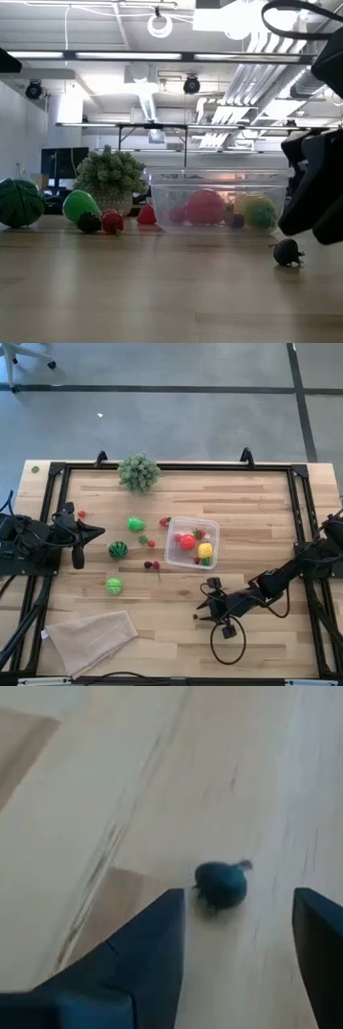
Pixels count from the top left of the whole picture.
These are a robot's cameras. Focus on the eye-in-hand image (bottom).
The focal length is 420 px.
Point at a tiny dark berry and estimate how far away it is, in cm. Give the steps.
Position in the image: (221, 885)
Edges: (195, 889), (246, 887)
Span in the image = sqrt((246 - 195)^2 + (889 - 887)^2) = 51 px
True span ≈ 1.5 cm
Distance = focal length * true span / span in the image = 420 * 1.5 / 51 = 12.4 cm
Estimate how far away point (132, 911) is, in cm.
12.4
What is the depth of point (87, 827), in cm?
14.0
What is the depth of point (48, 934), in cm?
11.9
